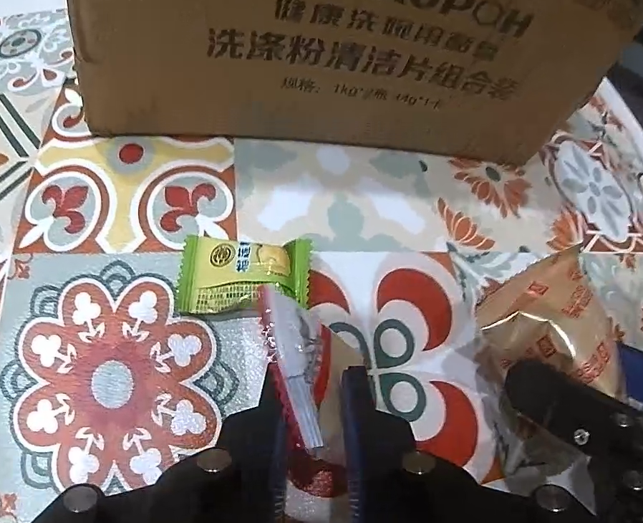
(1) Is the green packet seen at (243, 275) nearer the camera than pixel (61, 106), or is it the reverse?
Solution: It looks like the green packet seen at (243, 275) is nearer.
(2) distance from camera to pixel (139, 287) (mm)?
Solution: The camera is 146 millimetres from pixel (139, 287).
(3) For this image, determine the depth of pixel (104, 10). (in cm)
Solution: Depth: 11.6 centimetres.
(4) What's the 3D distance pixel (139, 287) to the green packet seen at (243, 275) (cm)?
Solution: Just about 3.8 centimetres.
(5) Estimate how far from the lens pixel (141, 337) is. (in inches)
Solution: It's 5.4 inches away.
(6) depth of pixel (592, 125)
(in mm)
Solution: Its depth is about 292 millimetres.
